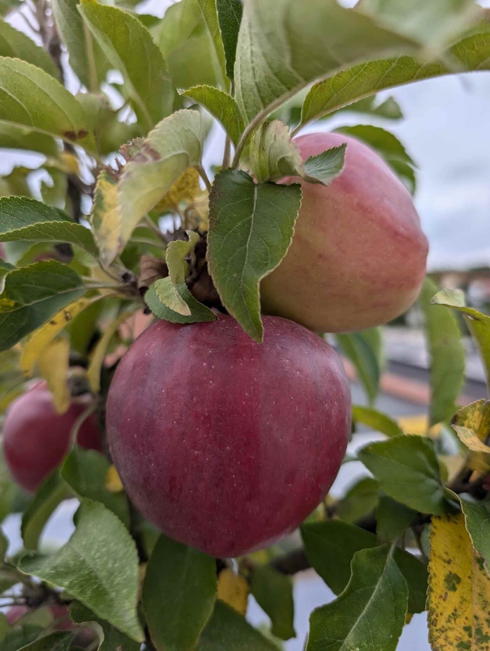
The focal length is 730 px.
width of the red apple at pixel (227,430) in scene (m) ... 0.076
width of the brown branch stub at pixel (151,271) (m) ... 0.011
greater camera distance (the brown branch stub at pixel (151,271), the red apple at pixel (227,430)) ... brown branch stub
